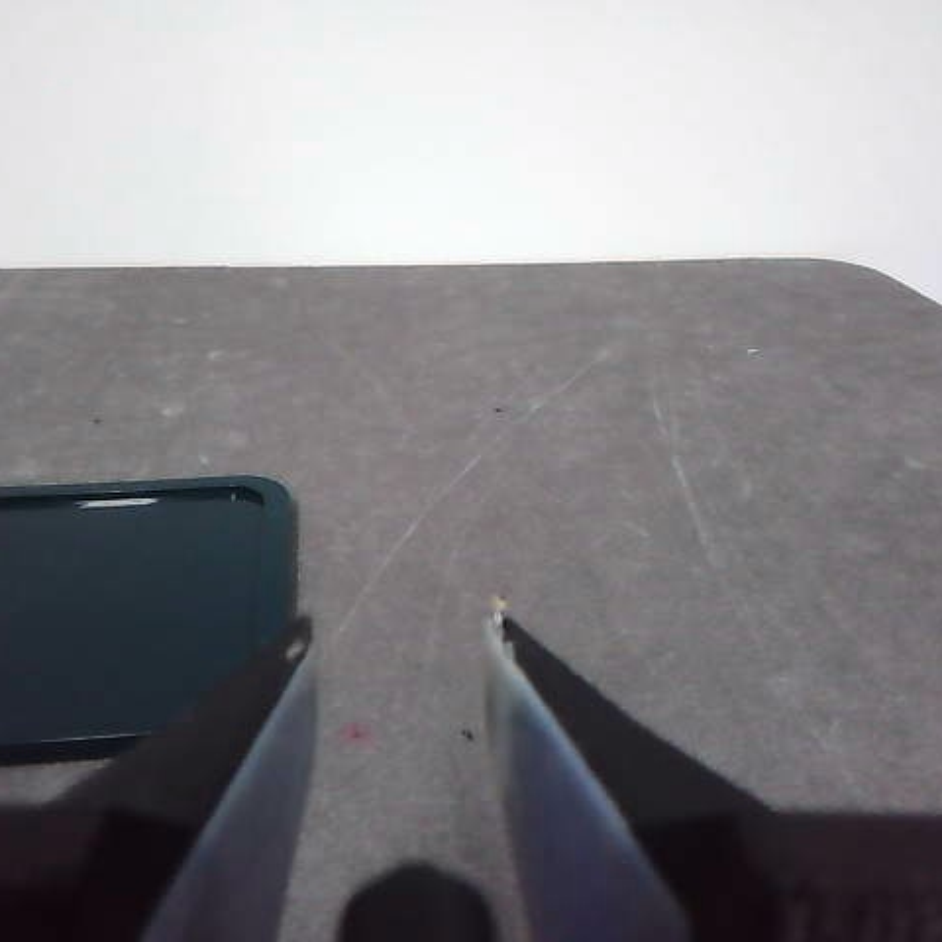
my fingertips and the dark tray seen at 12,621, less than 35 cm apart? Yes
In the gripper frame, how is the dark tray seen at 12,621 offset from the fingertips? Left by 14.8 cm / down by 10.4 cm / forward by 18.9 cm
